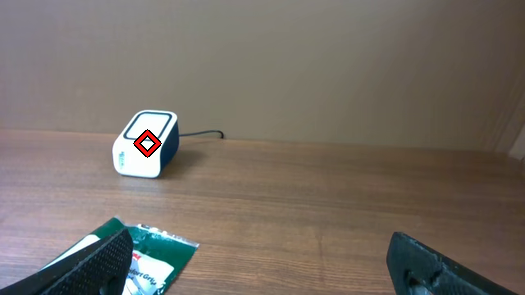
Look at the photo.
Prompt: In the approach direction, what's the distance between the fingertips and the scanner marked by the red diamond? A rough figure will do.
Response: Roughly 14 inches.

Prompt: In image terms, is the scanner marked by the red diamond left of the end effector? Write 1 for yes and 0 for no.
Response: 1

